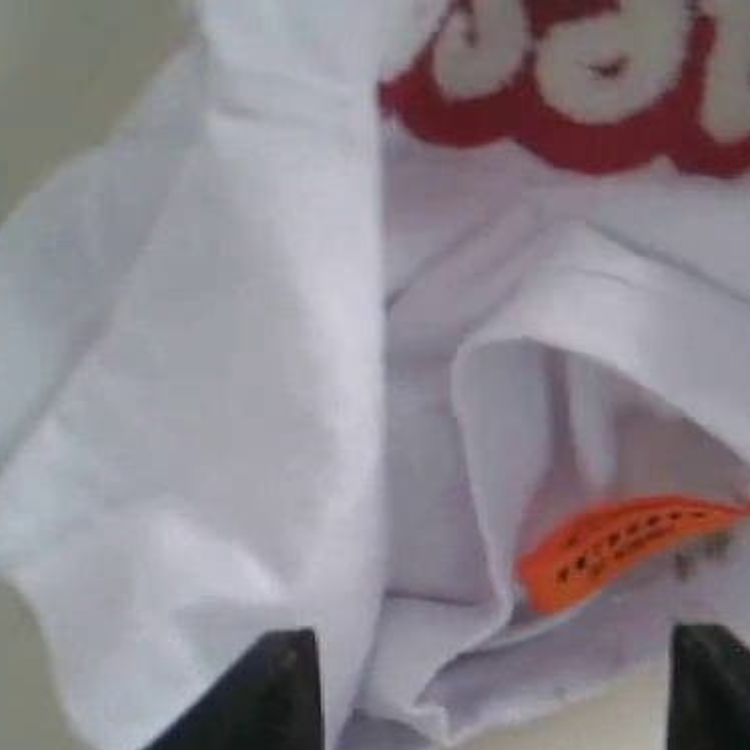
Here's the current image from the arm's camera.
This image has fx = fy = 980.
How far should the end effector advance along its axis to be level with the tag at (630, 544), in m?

0.099

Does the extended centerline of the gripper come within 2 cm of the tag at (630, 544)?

No.

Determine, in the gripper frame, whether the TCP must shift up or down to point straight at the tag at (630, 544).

down

